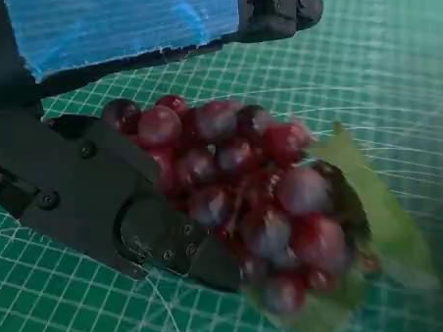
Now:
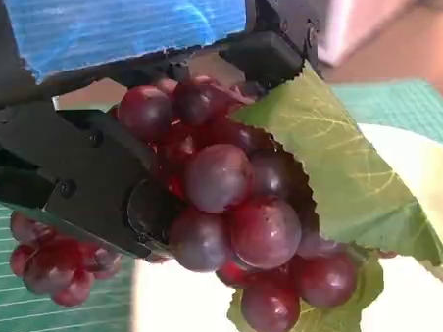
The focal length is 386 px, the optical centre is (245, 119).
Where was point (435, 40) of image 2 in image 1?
out of view
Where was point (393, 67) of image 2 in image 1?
out of view
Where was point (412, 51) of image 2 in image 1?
out of view
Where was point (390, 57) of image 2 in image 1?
out of view
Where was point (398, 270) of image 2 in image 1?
out of view
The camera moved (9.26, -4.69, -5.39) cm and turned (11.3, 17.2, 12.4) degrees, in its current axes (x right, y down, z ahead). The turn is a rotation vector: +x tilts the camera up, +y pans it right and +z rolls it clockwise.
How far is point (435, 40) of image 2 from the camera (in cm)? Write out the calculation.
Match in image 1: out of view, so can't triangulate
Depth by eye: about 230.5 cm
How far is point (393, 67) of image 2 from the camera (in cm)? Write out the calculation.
Match in image 1: out of view, so can't triangulate
Depth by eye: about 202.4 cm
